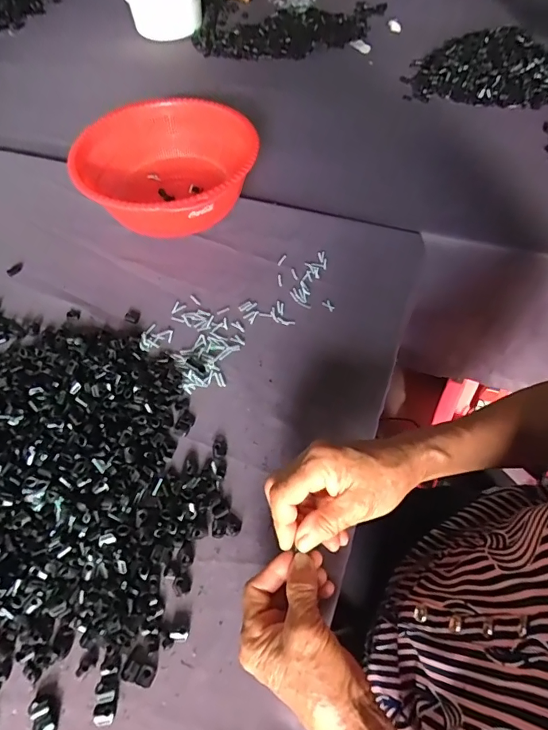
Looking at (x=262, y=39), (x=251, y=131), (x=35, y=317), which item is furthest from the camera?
(x=262, y=39)

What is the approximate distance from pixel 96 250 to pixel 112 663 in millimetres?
474

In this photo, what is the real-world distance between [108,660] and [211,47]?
1.10 metres

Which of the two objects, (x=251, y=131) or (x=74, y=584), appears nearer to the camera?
(x=74, y=584)

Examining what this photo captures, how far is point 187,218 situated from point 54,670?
1.536 feet

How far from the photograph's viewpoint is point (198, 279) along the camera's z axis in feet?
1.90

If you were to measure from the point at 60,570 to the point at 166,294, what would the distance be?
0.32m

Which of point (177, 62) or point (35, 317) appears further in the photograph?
point (177, 62)

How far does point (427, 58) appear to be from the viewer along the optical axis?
0.91m

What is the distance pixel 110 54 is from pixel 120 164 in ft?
1.81

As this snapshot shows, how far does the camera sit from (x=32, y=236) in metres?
0.62

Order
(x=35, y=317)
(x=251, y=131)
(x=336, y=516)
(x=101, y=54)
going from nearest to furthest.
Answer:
(x=336, y=516) → (x=35, y=317) → (x=251, y=131) → (x=101, y=54)

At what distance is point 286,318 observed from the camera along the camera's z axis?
539 mm

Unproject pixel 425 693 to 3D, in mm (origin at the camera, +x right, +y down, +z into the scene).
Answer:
(105, 227, 315)

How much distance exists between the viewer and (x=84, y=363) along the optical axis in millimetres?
484

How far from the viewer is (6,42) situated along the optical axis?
1009 millimetres

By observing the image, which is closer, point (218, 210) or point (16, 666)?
point (16, 666)

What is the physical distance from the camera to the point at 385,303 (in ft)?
1.73

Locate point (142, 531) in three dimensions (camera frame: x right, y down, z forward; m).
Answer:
(-0.113, 0.143, 0.392)

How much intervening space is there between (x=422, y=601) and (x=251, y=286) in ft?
1.24

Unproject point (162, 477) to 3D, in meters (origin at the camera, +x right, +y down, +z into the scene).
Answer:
(-0.105, 0.106, 0.430)

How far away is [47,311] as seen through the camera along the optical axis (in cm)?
54.7

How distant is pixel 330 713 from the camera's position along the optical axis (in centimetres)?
27.2
